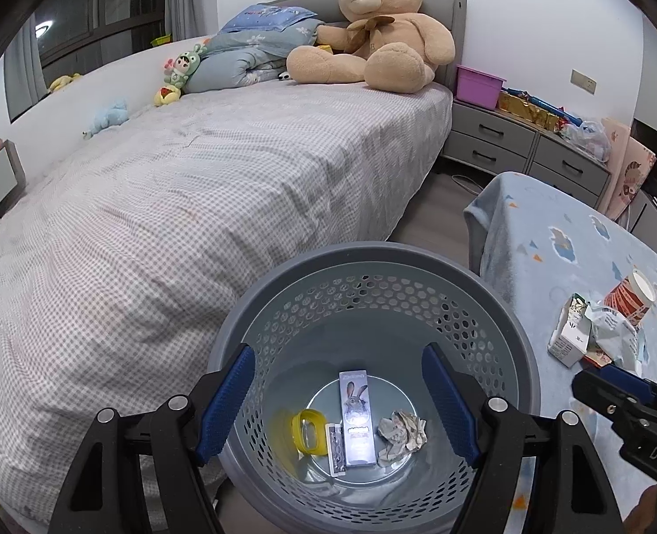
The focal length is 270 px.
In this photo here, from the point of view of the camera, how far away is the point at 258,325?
0.233 meters

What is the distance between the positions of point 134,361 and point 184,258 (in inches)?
4.24

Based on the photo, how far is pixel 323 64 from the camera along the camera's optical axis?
808 mm

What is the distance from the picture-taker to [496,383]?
199 millimetres

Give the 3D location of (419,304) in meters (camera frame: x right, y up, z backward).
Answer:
(0.099, -0.040, -0.283)

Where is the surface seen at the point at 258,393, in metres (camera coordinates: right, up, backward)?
(-0.069, -0.120, -0.236)

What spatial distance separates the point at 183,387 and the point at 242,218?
0.190m

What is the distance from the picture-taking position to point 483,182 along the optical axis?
1.297 metres

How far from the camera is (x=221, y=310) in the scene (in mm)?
264

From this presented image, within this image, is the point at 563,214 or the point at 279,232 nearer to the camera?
the point at 279,232

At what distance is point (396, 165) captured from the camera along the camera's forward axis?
0.623 m

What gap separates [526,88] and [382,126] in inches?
51.29

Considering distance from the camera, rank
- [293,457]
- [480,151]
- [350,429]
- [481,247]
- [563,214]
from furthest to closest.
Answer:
[480,151] > [481,247] > [563,214] > [350,429] > [293,457]

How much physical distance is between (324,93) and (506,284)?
2.294 feet

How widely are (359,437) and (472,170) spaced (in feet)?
4.855

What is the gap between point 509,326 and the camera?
195 millimetres

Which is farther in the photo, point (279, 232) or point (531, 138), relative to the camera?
point (531, 138)

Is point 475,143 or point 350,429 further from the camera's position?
point 475,143

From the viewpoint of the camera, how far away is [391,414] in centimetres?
37.1

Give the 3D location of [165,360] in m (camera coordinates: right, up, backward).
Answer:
(-0.156, -0.085, -0.214)

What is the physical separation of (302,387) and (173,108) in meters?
1.115

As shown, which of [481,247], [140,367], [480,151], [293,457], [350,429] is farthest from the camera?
[480,151]

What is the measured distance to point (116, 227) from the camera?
0.237m
